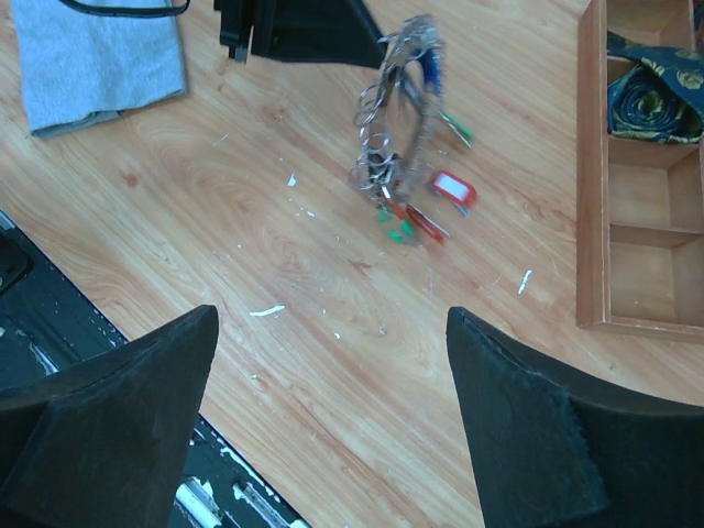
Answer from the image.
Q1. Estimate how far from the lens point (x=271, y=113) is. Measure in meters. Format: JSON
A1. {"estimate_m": 0.470}

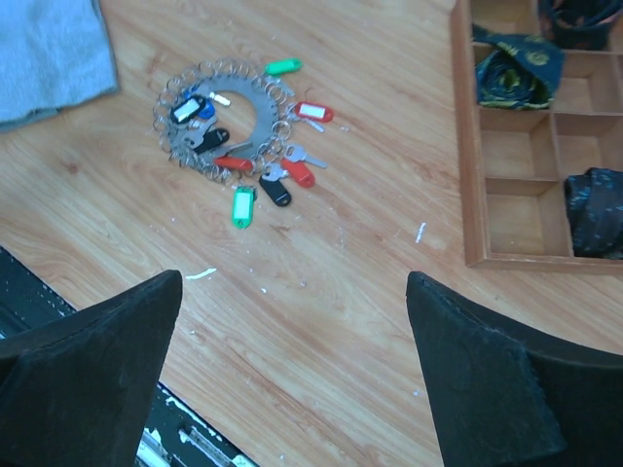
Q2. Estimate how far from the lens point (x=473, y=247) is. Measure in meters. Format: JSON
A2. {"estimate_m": 0.400}

